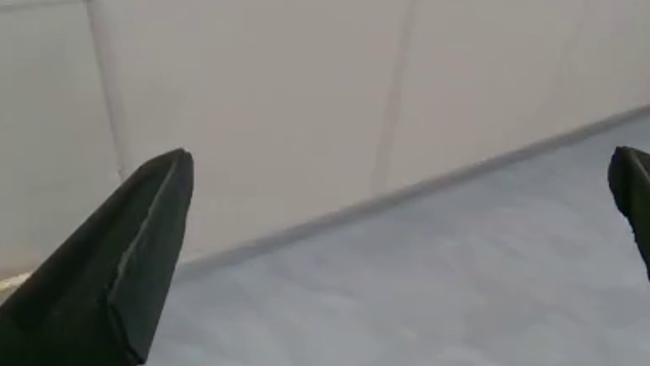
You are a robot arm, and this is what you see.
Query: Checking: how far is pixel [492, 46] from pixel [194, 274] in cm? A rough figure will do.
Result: 66 centimeters
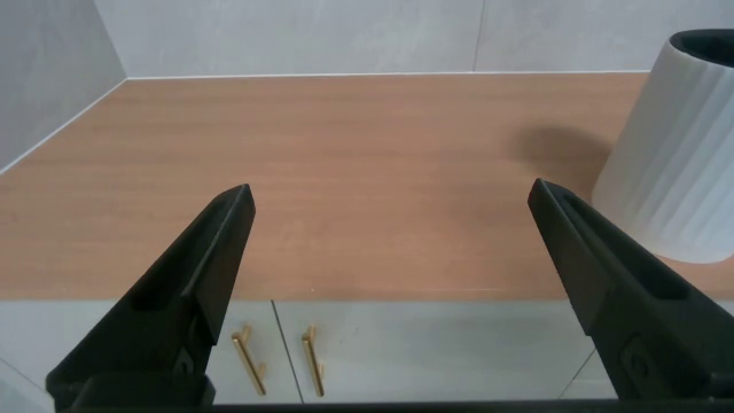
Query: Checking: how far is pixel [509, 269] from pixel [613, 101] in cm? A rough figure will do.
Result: 55 centimeters
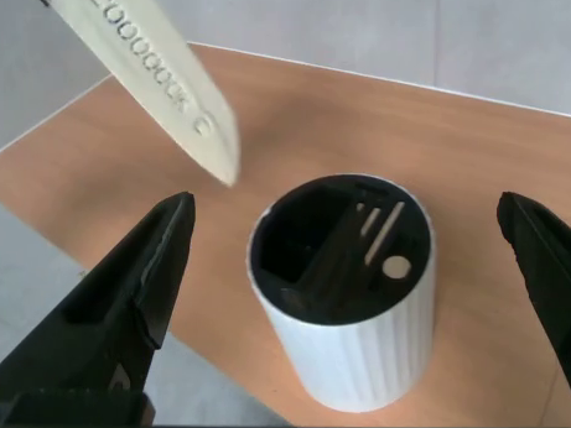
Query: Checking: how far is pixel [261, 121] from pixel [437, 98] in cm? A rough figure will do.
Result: 34 centimeters
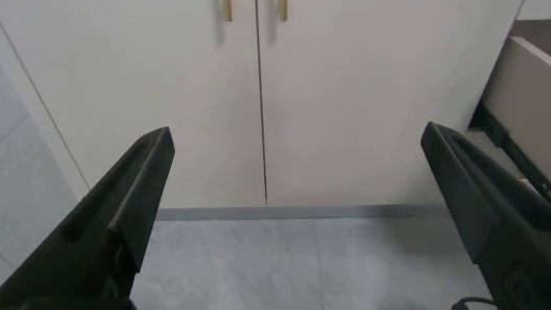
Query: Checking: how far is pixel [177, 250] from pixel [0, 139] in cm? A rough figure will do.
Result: 46 centimeters
